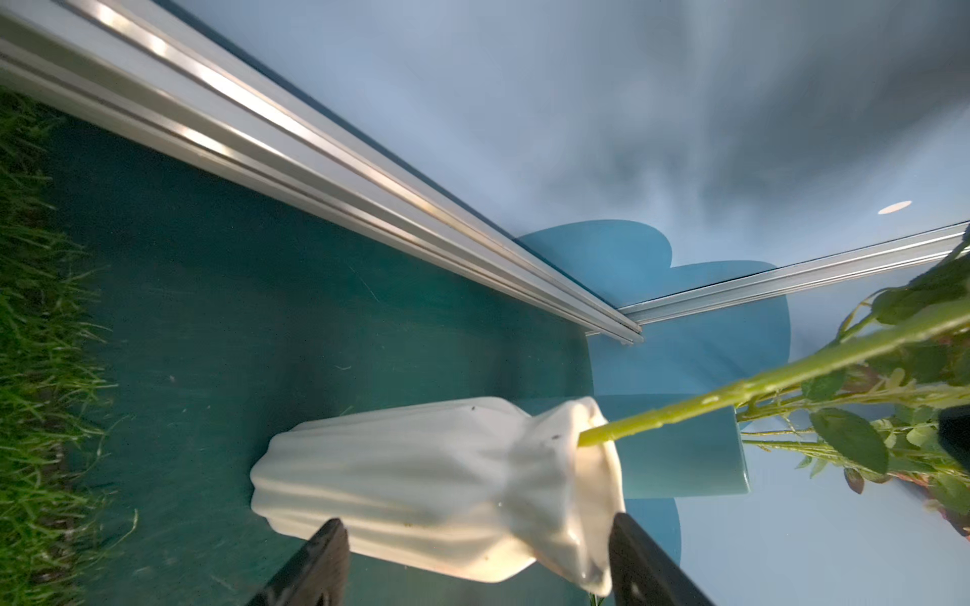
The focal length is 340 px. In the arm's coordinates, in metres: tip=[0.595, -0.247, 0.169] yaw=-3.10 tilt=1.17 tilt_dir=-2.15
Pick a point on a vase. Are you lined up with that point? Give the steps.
Vase: pixel (435, 472)
Going straight down, the gripper lands at: (451, 517)
Error right in the image ≈ 0.001 m
Error up in the image ≈ 0.011 m
Image right, in the arm's axes = (cos(yaw), sin(yaw)) = (cos(-3.10), sin(-3.10)) = (-0.999, -0.042)
Image up, in the arm's axes = (-sin(yaw), cos(yaw)) = (0.042, -0.999)
Move = error right · image right + error up · image up = 0.001 · (-0.999, -0.042) + 0.011 · (0.042, -0.999) = (-0.001, -0.011) m
New position = tip + move = (0.595, -0.247) + (-0.001, -0.011) = (0.594, -0.258) m
Distance to move = √((-0.001)² + (-0.011)²) = 0.011 m
Lined up (within 0.02 m)? 0.011 < 0.02, so yes
